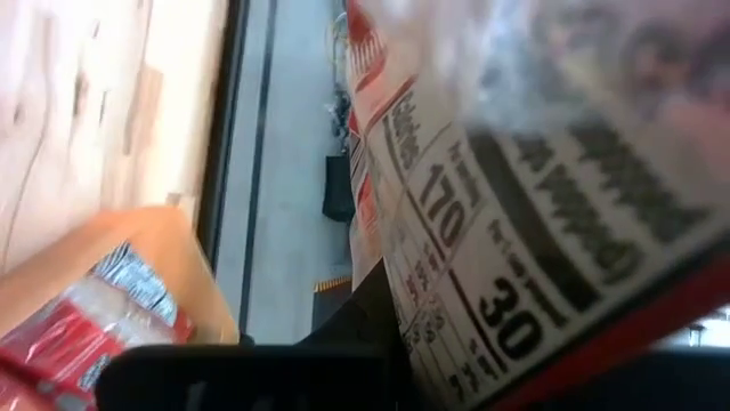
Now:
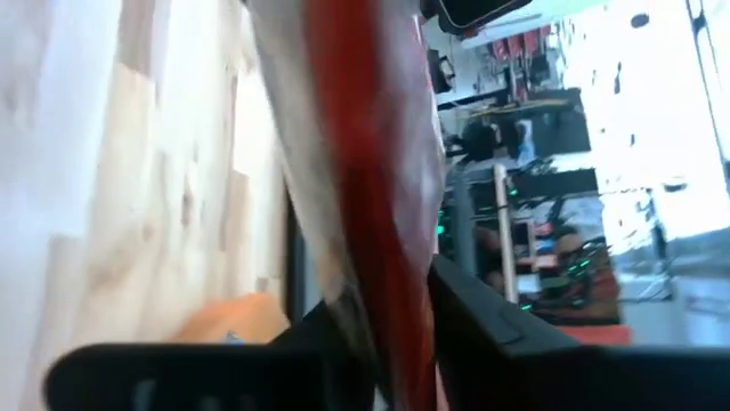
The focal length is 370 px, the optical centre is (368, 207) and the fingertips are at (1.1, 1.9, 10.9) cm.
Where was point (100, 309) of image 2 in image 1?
out of view
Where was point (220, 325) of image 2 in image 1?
[120, 236]
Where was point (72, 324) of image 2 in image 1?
out of view
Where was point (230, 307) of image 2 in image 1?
[133, 218]
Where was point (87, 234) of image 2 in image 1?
out of view
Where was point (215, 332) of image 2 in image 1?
[112, 242]
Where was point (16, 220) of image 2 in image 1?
out of view
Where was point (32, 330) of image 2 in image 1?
out of view
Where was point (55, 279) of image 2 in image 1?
out of view
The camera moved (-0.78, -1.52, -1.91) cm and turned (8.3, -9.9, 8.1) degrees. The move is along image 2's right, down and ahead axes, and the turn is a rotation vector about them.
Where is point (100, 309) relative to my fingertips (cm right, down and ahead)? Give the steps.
Same point in image 1: out of view, so can't triangulate
Depth by eye ≈ 27.0 cm
Right of the camera ≈ -19.8 cm
Down from the camera ≈ 7.6 cm
From the fingertips = (right, down, depth) - fingertips = (-19.8, 7.6, 27.0) - (1.1, 1.9, 10.9) = (-20.9, 5.7, 16.1) cm
Would closing now pinch that exact spot? no
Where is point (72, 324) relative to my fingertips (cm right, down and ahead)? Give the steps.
Same point in image 1: out of view, so can't triangulate
Depth by eye ≈ 25.3 cm
Right of the camera ≈ -20.6 cm
Down from the camera ≈ 8.2 cm
From the fingertips = (right, down, depth) - fingertips = (-20.6, 8.2, 25.3) - (1.1, 1.9, 10.9) = (-21.7, 6.3, 14.4) cm
Would closing now pinch that exact spot? no
